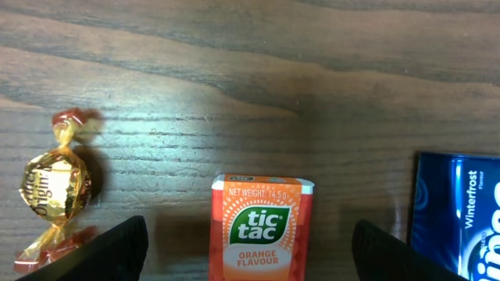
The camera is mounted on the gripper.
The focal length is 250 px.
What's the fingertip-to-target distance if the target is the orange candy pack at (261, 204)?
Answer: I estimate 20 millimetres.
